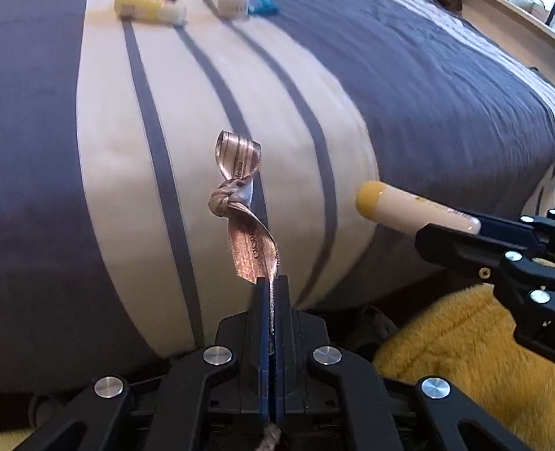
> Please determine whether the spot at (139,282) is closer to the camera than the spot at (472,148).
yes
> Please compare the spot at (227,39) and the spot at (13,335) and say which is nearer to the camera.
the spot at (13,335)
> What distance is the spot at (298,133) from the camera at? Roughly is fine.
23 centimetres
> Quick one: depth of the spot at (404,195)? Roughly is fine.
17 centimetres
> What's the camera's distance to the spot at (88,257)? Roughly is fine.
18 centimetres
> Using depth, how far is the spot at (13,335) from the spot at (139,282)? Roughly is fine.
11 centimetres
